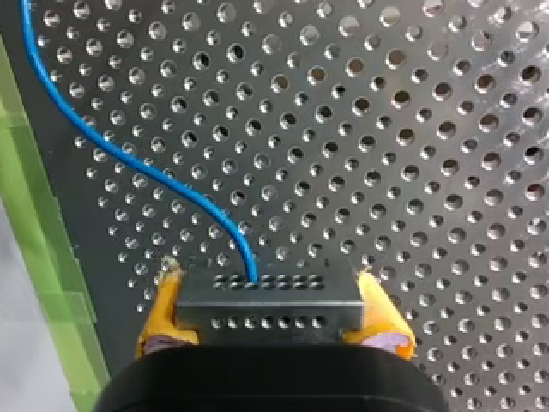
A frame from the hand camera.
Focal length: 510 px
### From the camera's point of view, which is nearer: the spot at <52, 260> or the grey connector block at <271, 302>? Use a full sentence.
Of the spot at <52, 260> and the grey connector block at <271, 302>, the shallower in depth is the grey connector block at <271, 302>.

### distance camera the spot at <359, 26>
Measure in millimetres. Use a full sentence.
The depth of the spot at <359, 26> is 261 millimetres.

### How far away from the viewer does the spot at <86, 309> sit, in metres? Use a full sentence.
From the lens, the spot at <86, 309> is about 0.369 metres away.

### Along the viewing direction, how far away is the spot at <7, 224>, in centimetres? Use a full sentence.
The camera is separated from the spot at <7, 224> by 35.6 centimetres.

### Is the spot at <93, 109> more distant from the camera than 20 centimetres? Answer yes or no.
Yes.

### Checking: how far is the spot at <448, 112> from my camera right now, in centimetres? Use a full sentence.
The spot at <448, 112> has a depth from the camera of 26.8 centimetres.

